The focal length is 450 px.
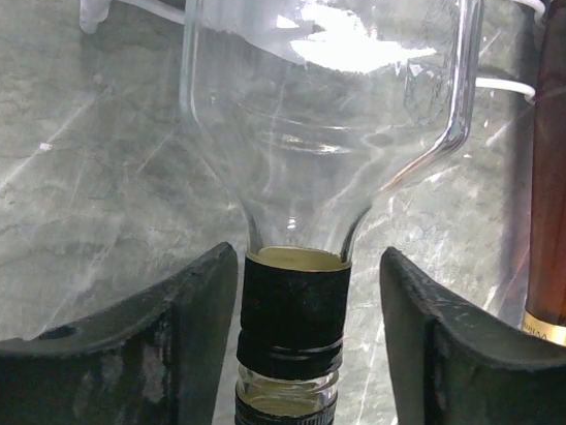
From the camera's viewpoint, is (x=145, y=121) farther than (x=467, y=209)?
No

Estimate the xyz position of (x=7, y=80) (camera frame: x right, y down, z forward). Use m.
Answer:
(-0.076, -0.037, 0.130)

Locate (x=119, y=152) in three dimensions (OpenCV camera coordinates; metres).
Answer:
(-0.051, -0.019, 0.146)

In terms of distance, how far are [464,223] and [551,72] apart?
85 millimetres

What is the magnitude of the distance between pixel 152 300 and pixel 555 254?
0.20 metres

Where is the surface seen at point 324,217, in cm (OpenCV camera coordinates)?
(1.1, 0.1, 11.1)

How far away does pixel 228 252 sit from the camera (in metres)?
0.14

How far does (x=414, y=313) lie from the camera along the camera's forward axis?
91 mm

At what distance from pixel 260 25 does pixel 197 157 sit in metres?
0.07

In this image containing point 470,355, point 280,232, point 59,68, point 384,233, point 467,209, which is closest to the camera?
point 470,355

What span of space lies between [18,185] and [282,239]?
8.0 cm

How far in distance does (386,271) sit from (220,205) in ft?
0.22

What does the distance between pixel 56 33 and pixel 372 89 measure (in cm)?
9.5

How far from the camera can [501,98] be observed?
225 millimetres

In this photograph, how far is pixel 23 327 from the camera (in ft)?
0.47

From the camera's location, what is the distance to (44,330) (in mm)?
146

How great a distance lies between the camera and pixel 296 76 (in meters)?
0.10

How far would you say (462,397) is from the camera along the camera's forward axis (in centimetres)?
5.9

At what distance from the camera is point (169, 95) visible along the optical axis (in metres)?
0.15

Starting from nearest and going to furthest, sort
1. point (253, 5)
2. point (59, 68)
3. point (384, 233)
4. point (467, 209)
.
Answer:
point (253, 5) → point (59, 68) → point (384, 233) → point (467, 209)

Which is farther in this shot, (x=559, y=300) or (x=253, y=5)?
(x=559, y=300)

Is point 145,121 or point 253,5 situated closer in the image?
point 253,5

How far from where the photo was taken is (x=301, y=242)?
0.12 metres
